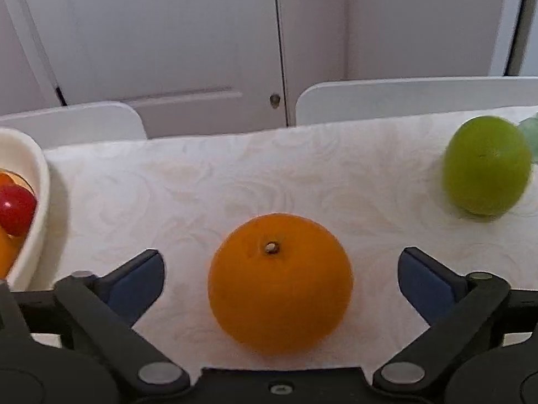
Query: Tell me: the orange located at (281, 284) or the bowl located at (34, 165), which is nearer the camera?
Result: The orange.
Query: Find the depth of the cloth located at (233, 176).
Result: Roughly 10 in.
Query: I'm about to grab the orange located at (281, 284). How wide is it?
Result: Roughly 2 in.
